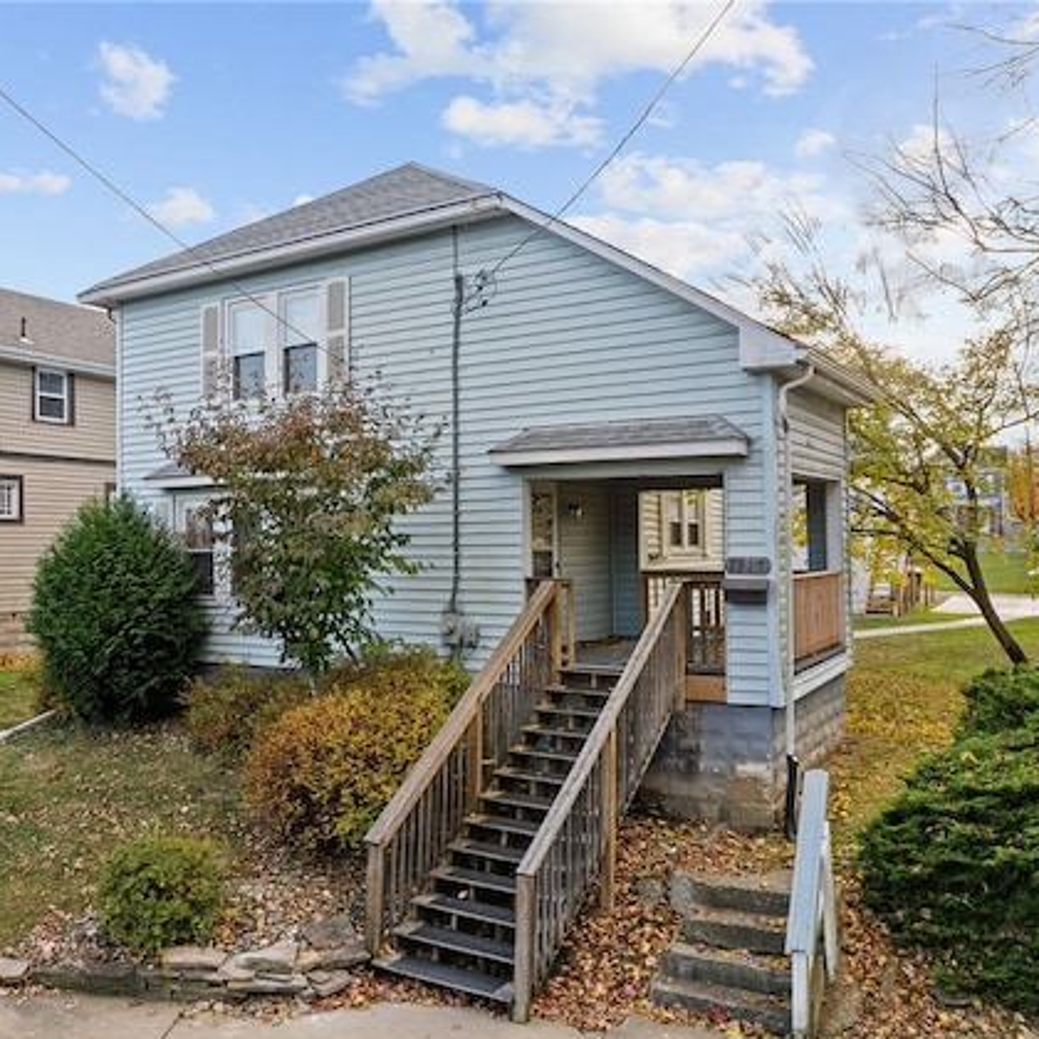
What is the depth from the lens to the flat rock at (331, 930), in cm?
630.1
